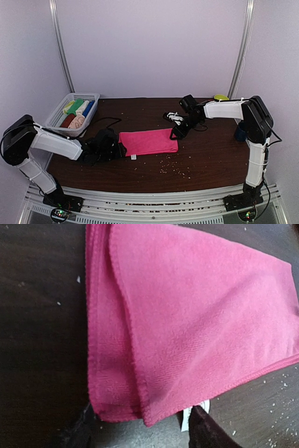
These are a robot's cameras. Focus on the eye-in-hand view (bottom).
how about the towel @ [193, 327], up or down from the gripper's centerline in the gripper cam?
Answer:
up
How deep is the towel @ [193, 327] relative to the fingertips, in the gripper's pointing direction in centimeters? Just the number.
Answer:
5.7
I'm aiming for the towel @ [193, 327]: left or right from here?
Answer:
right
